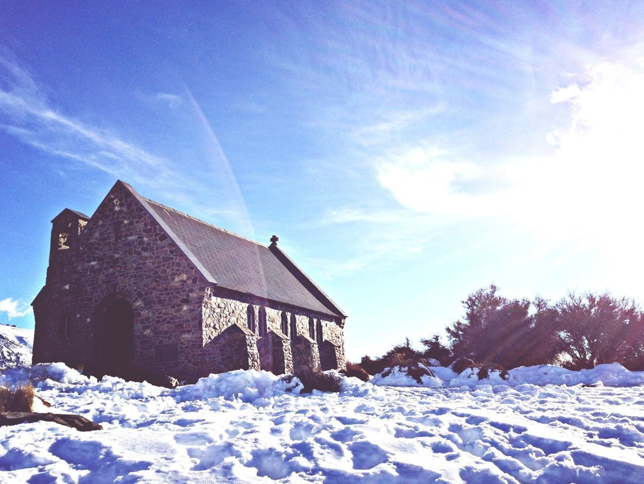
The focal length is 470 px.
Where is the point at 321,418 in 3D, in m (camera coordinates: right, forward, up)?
(-0.01, 7.31, -2.73)

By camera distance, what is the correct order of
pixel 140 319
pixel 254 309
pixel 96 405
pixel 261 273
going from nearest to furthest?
pixel 96 405
pixel 140 319
pixel 254 309
pixel 261 273

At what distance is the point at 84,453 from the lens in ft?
18.2

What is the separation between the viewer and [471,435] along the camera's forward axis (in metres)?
6.45

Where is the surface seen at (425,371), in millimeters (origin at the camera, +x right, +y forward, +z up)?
(4181, 19087, -5219)

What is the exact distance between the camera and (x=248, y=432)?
6659 millimetres

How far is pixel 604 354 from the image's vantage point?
92.5 ft

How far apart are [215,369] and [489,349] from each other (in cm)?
2073

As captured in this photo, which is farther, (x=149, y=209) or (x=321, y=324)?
(x=321, y=324)

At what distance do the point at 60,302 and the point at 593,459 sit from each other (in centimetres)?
2192

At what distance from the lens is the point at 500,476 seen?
205 inches

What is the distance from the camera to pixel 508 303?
3396 cm

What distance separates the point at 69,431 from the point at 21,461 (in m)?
1.17

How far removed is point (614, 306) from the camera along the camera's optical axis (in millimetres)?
28829

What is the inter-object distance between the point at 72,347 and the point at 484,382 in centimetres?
1696

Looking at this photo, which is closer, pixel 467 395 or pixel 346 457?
pixel 346 457

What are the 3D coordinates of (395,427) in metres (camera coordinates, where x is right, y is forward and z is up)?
(1.06, 6.82, -2.68)

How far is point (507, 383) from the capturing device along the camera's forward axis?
624 inches

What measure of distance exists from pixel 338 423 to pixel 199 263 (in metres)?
14.5

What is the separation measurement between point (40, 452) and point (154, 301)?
1481 centimetres

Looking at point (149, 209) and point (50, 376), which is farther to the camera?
point (149, 209)

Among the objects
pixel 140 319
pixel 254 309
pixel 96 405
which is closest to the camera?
pixel 96 405

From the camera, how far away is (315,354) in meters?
27.6
